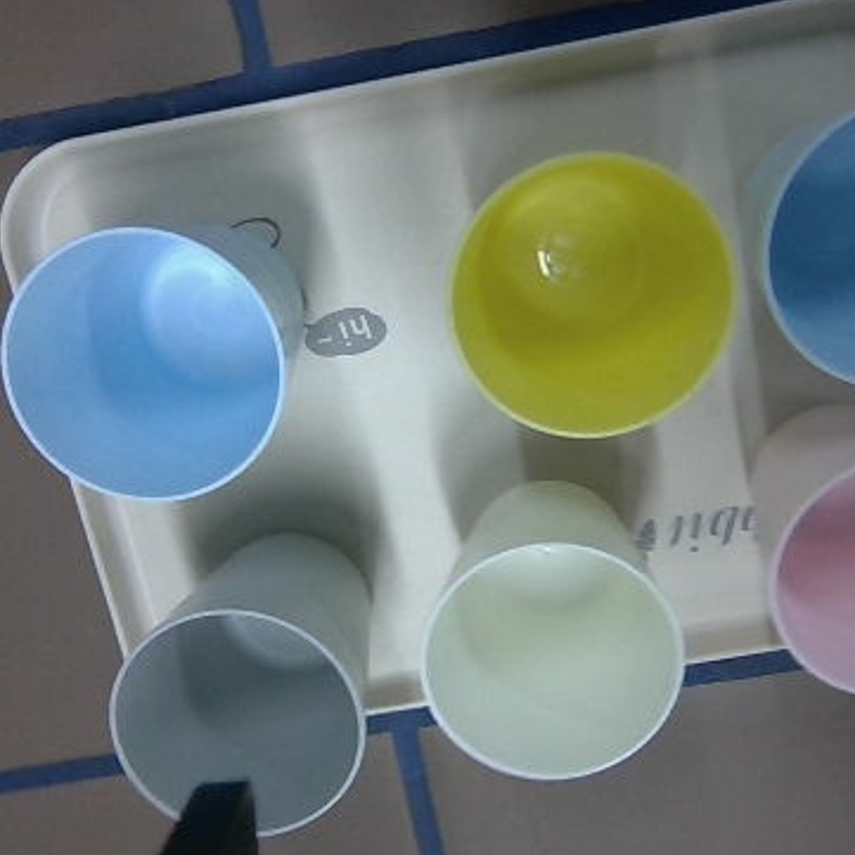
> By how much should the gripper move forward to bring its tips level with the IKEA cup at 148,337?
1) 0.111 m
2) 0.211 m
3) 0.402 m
2)
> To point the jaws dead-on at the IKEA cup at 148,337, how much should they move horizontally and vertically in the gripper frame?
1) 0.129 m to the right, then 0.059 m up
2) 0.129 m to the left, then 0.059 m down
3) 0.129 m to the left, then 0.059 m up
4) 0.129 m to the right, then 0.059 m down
3)
